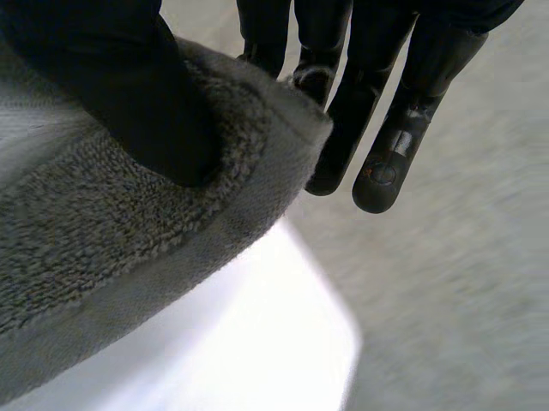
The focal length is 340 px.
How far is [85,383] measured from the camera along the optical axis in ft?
0.93

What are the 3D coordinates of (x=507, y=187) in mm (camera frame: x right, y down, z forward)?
(355, -24, 503)

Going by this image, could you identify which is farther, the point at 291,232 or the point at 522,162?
the point at 291,232

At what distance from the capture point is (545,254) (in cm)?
50.3

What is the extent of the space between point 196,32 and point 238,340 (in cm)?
54.8

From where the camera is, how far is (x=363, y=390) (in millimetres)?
674

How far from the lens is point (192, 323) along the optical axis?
0.39 metres

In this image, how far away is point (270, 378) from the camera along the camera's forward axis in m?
0.44

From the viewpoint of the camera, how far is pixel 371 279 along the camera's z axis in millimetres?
616

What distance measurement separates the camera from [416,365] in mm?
619

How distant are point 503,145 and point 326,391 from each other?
1.510ft

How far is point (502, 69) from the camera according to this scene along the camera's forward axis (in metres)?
0.47

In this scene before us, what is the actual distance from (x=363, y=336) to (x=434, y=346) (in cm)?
12.4

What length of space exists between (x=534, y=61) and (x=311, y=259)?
0.46m

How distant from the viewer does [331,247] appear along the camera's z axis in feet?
2.07

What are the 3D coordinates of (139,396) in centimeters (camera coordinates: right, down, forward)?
(-12.1, 17.7, 30.6)

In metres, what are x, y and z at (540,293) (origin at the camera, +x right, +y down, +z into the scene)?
(0.416, 0.140, 0.516)

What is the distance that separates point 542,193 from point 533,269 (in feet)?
0.39

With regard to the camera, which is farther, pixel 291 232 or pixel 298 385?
pixel 291 232

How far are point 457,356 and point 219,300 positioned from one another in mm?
442
